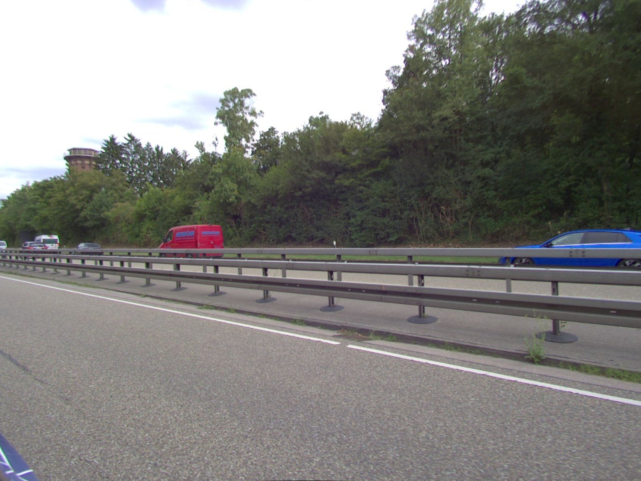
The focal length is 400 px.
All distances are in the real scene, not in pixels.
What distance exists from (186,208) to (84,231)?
33420 millimetres

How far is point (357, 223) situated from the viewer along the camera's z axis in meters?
27.9

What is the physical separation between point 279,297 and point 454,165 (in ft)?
68.6

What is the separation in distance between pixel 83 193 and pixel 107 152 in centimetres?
1164

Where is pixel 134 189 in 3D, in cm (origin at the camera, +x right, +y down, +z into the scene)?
(-3464, -924, 7352)

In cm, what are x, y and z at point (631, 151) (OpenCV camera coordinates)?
(1801, -502, 2368)

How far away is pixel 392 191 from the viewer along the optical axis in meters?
26.9

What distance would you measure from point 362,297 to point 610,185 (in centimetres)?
1847

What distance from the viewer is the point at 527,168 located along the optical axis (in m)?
22.1

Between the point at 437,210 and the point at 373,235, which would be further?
the point at 373,235

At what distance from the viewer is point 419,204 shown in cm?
2496

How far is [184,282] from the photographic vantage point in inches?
441

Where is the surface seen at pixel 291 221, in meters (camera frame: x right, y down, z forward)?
(-2.38, -1.45, 32.16)

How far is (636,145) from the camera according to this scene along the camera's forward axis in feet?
70.9

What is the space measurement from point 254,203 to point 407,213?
14.4 meters

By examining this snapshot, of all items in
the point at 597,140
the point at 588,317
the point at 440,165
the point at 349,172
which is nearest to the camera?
the point at 588,317

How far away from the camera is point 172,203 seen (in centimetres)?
4889

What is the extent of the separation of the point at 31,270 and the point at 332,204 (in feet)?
65.7

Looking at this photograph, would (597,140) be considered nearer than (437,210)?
Yes

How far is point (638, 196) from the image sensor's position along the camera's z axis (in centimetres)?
1896

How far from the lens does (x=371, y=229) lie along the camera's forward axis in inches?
1068

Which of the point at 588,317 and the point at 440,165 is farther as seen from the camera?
the point at 440,165

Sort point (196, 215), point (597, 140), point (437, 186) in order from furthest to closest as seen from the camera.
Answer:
1. point (196, 215)
2. point (437, 186)
3. point (597, 140)
